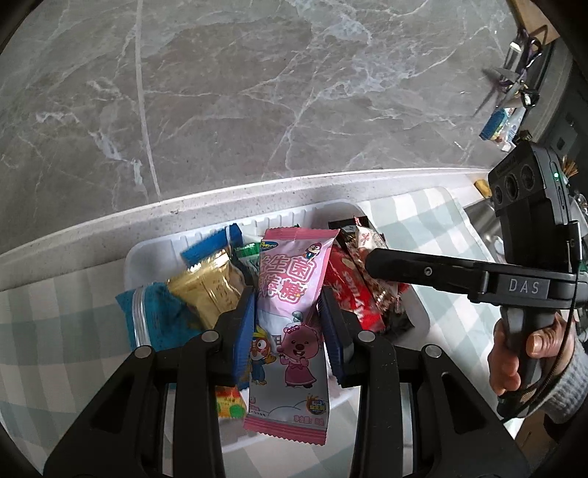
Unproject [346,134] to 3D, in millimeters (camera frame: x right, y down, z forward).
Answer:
(64, -111, 219)

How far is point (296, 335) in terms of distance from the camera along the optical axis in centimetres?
9.8

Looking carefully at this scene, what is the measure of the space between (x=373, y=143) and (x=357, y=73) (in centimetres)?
10.5

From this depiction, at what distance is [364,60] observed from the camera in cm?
14.6

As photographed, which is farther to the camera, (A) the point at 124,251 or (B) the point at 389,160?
(B) the point at 389,160

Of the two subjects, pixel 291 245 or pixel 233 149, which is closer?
pixel 291 245

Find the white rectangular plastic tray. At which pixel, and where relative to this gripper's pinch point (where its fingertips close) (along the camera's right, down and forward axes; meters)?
(154, 254), offset (-0.131, -0.018, 0.067)

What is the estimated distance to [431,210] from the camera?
373 mm

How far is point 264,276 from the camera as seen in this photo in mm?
106

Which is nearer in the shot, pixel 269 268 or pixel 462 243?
pixel 269 268

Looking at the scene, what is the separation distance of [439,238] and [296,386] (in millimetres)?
370

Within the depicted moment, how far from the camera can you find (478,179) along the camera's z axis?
1.884ft

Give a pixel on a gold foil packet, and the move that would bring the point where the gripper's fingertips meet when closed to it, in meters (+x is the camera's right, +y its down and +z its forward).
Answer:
[208, 291], offset (-0.051, 0.000, 0.007)

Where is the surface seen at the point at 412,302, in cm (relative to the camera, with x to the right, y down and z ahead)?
(14.0, 7.3, 22.0)

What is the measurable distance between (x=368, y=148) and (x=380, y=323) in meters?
0.201

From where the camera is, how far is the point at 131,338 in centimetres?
11.2

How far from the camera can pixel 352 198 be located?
29.9 cm

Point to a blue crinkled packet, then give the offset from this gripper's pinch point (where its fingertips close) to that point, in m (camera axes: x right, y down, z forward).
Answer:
[158,320], offset (-0.084, 0.020, -0.006)

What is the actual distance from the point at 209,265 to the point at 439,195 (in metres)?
0.464

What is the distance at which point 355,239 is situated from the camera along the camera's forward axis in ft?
0.765

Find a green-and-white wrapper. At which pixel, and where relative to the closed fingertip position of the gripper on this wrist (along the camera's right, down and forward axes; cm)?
(246, 254), offset (-3.4, -2.1, 6.0)

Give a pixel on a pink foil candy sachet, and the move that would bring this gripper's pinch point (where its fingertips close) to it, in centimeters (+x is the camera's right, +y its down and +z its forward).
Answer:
(285,313), offset (-0.1, 0.0, -3.1)
